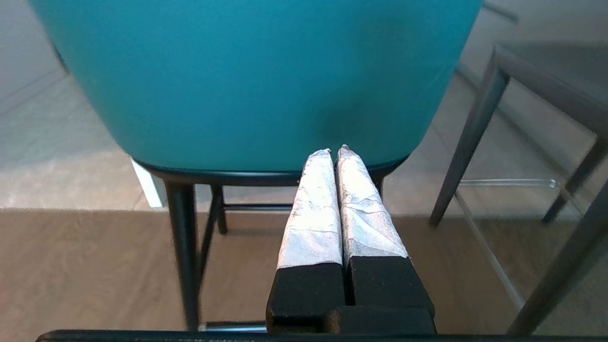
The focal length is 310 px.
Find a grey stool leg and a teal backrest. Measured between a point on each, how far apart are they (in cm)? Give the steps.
Grey stool leg: pixel (495, 81), depth: about 68.3 cm
Teal backrest: pixel (233, 84), depth: about 24.5 cm
Offset in the image plane: about 50.2 cm
Depth offset = 68.3 - 24.5 = 43.8 cm
Total distance = sqrt(offset in the image plane^2 + depth offset^2) = sqrt(50.2^2 + 43.8^2) = 66.6 cm
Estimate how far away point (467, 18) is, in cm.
23.5
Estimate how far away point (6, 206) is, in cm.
103.4
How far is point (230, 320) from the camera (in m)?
0.76
